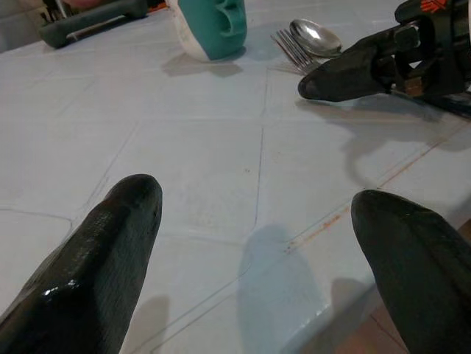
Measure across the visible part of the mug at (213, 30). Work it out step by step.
Physical size ≈ 7.5 cm
Opposite edges: (176, 30), (246, 30)
Size in the image = 246 - 176 = 70 px
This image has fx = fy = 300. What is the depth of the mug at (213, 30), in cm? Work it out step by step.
Distance from the camera = focal length · physical size / size in the image = 300 · 7.5 / 70 = 32.1 cm
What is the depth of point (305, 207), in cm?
15.7
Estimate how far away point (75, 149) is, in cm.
24.9
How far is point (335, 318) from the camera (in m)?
0.12
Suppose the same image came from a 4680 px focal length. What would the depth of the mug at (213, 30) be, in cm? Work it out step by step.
Distance from the camera = focal length · physical size / size in the image = 4680 · 7.5 / 70 = 501.4 cm
